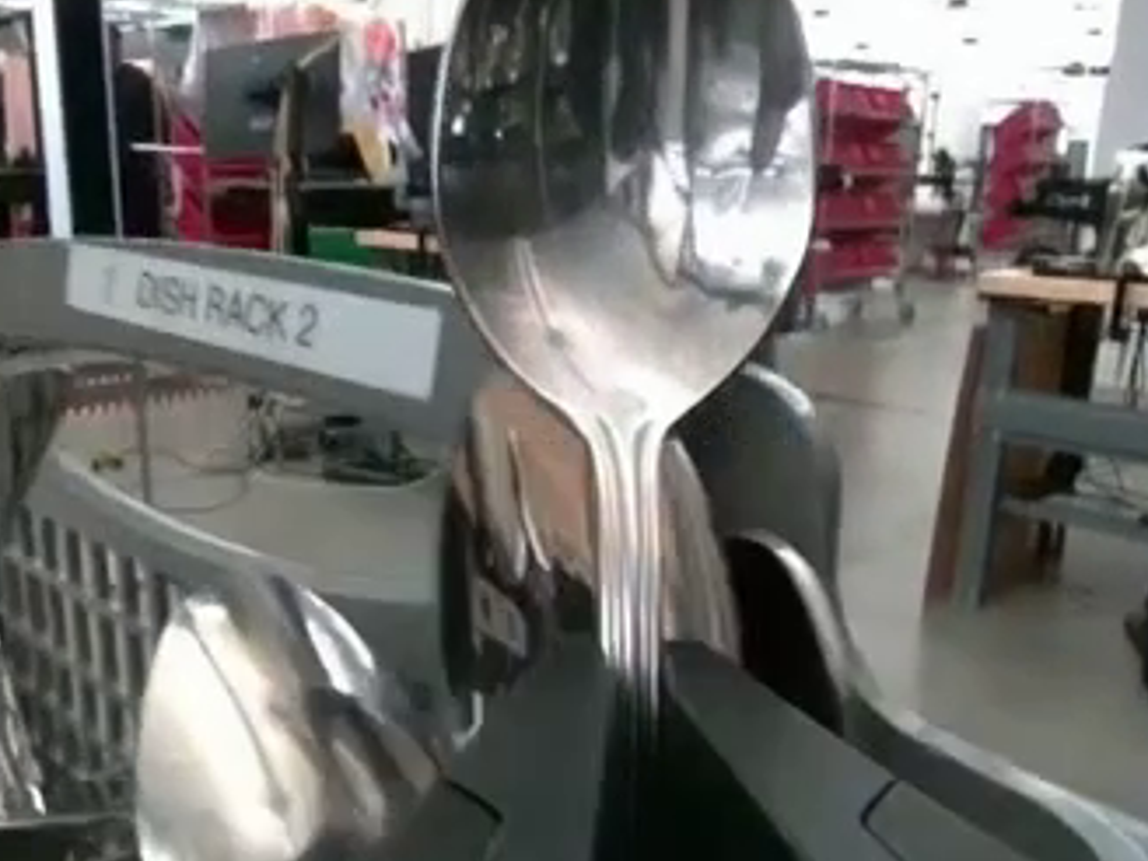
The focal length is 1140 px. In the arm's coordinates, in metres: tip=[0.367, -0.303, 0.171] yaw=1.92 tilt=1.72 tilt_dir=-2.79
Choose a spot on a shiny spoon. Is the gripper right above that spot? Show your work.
Shiny spoon: at (624, 96)
Spot straight below the gripper: (615, 699)
Offset right in the image ≈ 0.000 m
Offset up in the image ≈ 0.012 m
Image right, in the arm's axes = (cos(yaw), sin(yaw)) = (cos(1.92), sin(1.92)) = (-0.342, 0.940)
Image up, in the arm's axes = (-sin(yaw), cos(yaw)) = (-0.940, -0.342)
Move = offset right · image right + offset up · image up = 0.000 · (-0.342, 0.940) + 0.012 · (-0.940, -0.342) = (-0.011, -0.004) m
Goal = tip + move = (0.367, -0.303) + (-0.011, -0.004) = (0.356, -0.307) m
Distance to move = √((-0.011)² + (-0.004)²) = 0.012 m
Lined up (within 0.02 m)? 0.012 < 0.02, so yes
